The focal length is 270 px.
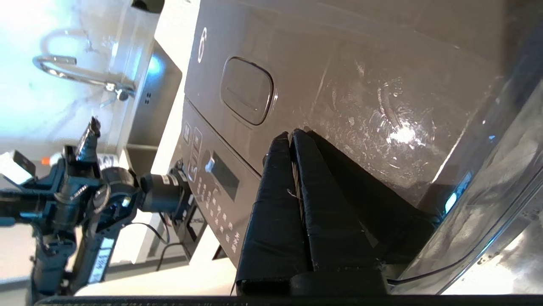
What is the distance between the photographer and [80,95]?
1.033 meters

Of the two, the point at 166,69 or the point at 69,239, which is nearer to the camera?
the point at 69,239

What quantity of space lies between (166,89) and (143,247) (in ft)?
2.068

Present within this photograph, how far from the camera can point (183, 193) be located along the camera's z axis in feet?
1.906

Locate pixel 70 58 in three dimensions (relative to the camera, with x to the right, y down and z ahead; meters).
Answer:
(-0.705, -0.338, 0.951)

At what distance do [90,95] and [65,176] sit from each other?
743mm

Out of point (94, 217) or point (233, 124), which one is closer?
point (233, 124)

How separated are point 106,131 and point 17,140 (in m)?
0.288

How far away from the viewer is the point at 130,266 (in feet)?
2.908

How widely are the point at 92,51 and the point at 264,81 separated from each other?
1076 millimetres

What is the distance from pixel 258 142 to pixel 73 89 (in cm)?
113.0

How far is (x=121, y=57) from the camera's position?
1.036 m

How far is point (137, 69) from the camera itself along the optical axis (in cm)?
108.1

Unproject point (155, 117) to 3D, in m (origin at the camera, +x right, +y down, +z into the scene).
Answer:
(-0.499, -0.158, 1.173)

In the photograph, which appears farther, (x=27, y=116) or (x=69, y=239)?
(x=27, y=116)

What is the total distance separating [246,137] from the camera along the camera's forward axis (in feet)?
0.639

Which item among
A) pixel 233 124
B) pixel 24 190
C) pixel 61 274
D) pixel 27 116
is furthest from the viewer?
pixel 27 116

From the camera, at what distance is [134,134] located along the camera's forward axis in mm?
1167

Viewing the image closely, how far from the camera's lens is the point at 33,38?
88.8 centimetres

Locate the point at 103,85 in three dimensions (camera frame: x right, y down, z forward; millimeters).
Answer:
(-641, -266, 1037)

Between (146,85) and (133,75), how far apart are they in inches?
2.40

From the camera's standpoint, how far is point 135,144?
3.901 feet

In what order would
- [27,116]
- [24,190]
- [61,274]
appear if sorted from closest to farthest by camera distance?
[24,190] < [61,274] < [27,116]
